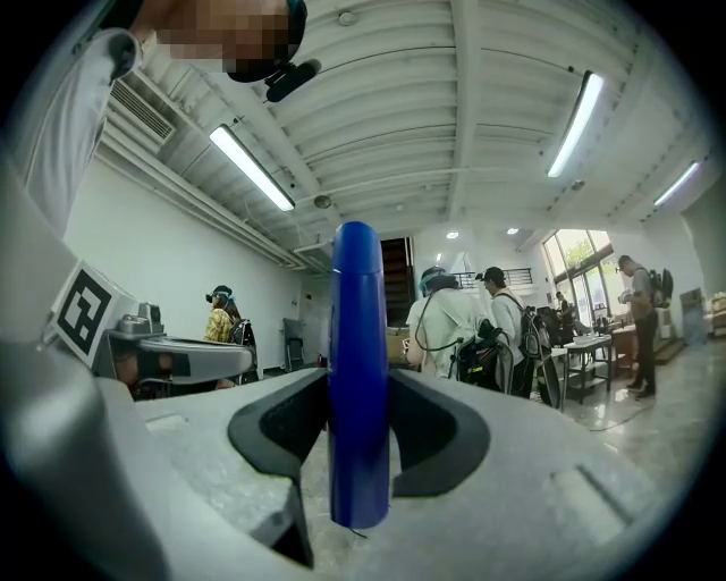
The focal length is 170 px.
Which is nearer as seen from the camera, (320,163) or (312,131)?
(312,131)

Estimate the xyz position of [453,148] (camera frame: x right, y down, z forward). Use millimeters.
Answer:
(997, -1443, 1379)

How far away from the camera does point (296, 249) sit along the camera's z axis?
118.57 inches

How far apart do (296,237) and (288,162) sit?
172.5cm

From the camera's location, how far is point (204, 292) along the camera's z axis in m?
2.079

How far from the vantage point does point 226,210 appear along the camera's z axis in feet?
6.668

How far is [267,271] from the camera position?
326.9 cm

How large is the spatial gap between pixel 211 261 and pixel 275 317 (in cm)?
166.6

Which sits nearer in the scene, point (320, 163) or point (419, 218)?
point (320, 163)

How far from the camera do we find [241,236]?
2.599 meters

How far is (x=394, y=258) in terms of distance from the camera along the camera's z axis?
3280 millimetres

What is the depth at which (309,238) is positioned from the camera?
307.1 centimetres

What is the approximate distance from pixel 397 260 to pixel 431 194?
149.7 centimetres

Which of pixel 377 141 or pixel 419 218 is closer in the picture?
pixel 377 141

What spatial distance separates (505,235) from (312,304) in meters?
4.578

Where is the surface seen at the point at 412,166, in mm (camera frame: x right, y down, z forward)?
(615, -1359, 1682)

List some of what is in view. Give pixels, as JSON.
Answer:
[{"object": "blue bottle", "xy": [360, 342]}]

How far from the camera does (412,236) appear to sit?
2703 millimetres
